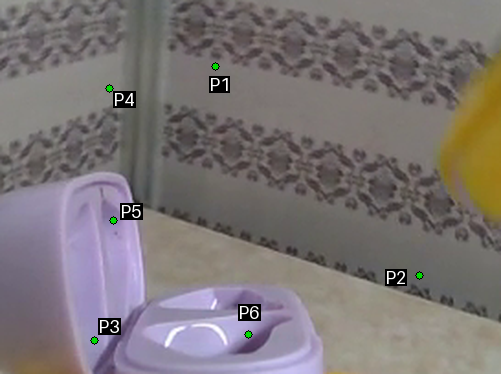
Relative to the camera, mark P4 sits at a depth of 0.81 meters.
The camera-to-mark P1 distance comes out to 0.81 meters.
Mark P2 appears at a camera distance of 0.78 meters.
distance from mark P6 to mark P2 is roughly 0.73 meters
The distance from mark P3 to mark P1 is 0.75 meters.
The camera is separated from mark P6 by 0.07 meters.
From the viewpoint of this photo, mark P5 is 0.08 meters away.
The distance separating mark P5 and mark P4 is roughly 0.75 meters.
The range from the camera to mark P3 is 0.07 meters.
